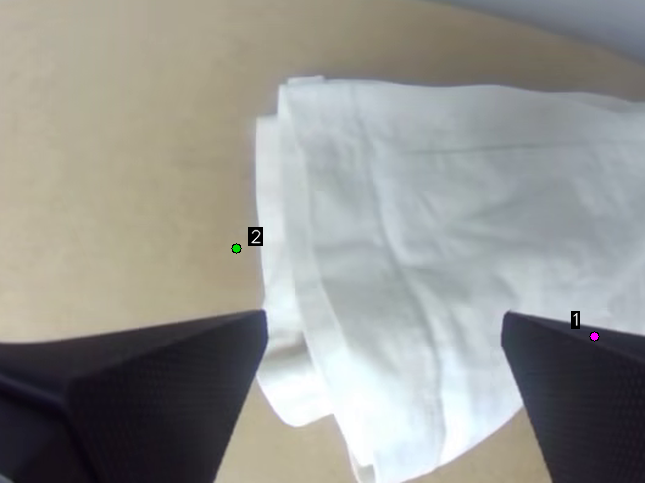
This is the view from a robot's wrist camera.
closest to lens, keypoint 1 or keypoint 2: keypoint 1
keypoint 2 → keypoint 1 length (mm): 145
